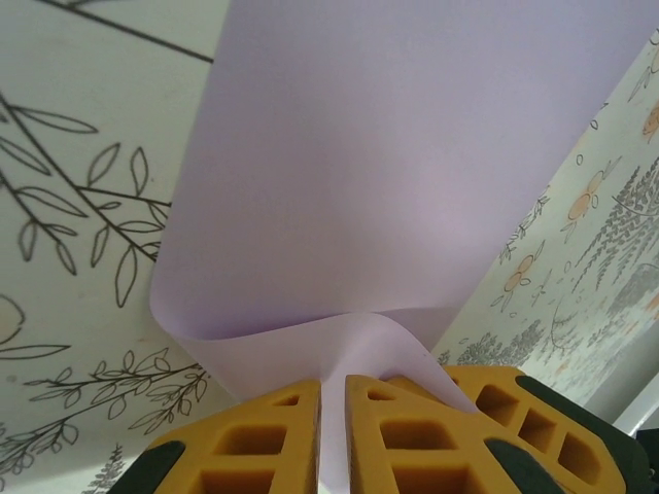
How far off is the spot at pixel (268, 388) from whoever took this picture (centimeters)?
8.7 cm

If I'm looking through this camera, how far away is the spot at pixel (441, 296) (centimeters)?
12.2 cm

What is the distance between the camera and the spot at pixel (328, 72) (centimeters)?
6.1 cm

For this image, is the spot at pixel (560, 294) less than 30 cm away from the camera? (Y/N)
Y

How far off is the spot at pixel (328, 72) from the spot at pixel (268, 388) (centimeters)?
6.3 cm

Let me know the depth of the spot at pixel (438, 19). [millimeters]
67 mm

